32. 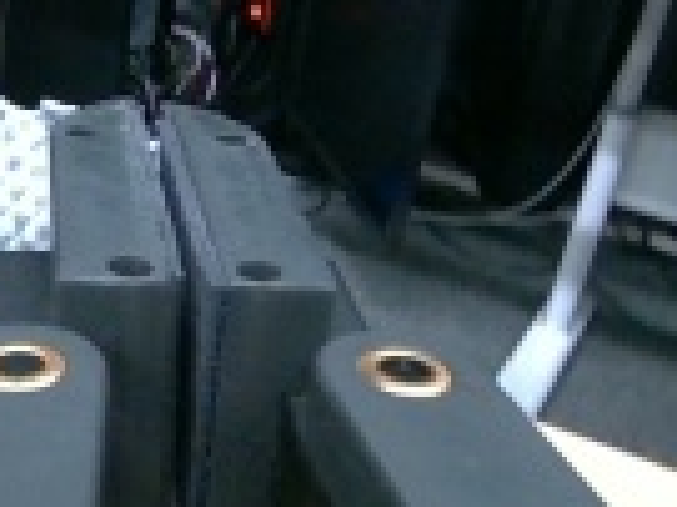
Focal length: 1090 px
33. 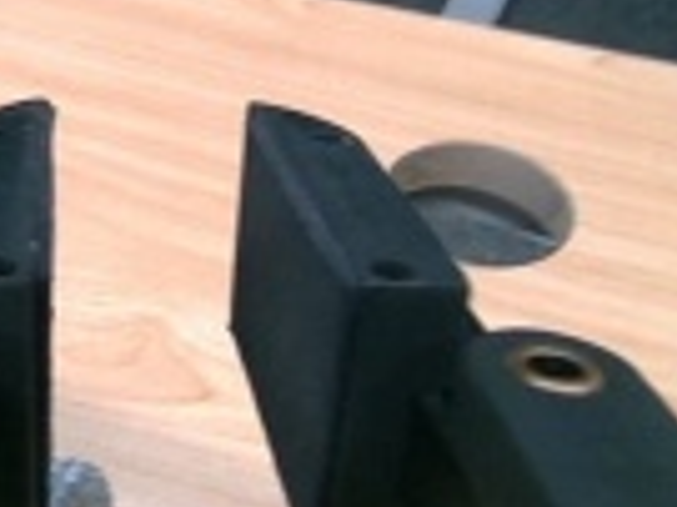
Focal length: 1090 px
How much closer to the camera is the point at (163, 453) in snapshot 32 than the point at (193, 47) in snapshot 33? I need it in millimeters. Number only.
272
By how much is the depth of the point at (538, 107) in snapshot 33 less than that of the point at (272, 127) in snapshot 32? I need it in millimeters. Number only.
1820
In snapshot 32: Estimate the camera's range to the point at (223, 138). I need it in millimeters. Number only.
108
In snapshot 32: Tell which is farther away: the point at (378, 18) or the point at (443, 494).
point at (378, 18)
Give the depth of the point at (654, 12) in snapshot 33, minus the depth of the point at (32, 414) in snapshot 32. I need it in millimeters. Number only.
1475
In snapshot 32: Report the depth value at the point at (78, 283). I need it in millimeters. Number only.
77
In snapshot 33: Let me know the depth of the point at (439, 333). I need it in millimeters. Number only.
82
